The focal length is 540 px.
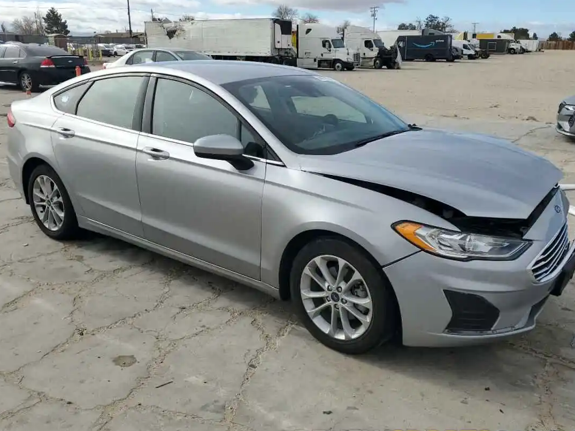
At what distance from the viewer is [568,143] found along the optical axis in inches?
364

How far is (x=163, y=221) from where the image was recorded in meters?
3.82

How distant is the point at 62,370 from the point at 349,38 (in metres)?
41.3

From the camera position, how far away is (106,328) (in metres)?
3.48

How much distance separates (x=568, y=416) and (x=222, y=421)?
1.68 metres

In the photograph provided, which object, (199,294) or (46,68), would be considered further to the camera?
(46,68)

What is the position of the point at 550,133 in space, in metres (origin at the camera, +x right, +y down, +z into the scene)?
(5.08, -1.59, 10.18)

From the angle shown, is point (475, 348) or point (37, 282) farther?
point (37, 282)

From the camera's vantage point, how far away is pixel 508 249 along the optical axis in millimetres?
2648

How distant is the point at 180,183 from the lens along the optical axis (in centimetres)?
362

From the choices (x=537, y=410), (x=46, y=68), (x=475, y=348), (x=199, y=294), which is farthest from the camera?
(x=46, y=68)

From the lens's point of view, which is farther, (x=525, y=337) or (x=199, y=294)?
(x=199, y=294)

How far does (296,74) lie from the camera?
4136 millimetres

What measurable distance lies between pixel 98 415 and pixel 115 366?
1.41ft

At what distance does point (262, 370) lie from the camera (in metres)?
3.01

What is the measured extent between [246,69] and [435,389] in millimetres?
2572

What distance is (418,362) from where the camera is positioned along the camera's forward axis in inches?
120

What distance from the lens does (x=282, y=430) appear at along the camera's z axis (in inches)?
100

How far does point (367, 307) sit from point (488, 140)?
64.9 inches

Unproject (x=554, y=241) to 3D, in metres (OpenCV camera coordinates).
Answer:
(1.46, 0.14, 2.89)

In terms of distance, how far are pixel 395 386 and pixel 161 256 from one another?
8.08 feet

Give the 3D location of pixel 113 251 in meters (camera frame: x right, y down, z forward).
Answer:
(-1.51, 0.31, 4.71)

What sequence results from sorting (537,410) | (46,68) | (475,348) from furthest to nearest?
(46,68)
(475,348)
(537,410)
